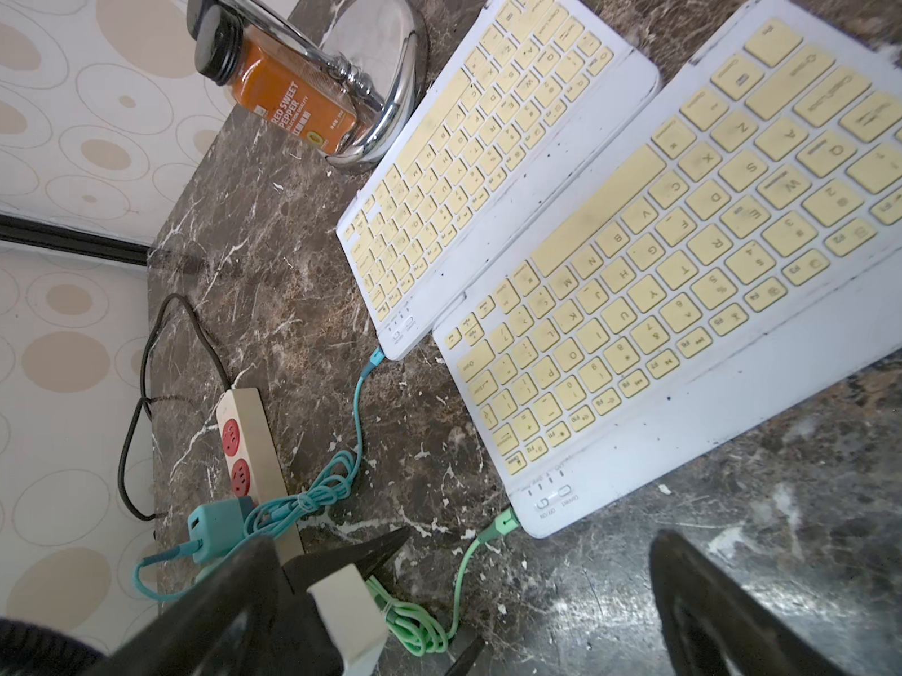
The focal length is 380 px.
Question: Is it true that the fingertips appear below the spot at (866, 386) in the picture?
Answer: Yes.

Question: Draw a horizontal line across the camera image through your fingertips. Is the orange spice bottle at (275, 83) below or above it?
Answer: In the camera image, the orange spice bottle at (275, 83) is above the fingertips.

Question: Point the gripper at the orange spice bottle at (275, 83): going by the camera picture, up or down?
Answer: Go up.

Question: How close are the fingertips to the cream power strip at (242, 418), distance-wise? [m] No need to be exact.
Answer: About 0.39 m.

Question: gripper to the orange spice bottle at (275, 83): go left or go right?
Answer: That's left.

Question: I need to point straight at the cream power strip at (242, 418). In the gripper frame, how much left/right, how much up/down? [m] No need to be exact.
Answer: It's 0.24 m left and 0.17 m down in the gripper's frame.

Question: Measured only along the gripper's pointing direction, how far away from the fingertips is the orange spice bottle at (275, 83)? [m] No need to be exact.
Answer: Looks like 0.25 m.

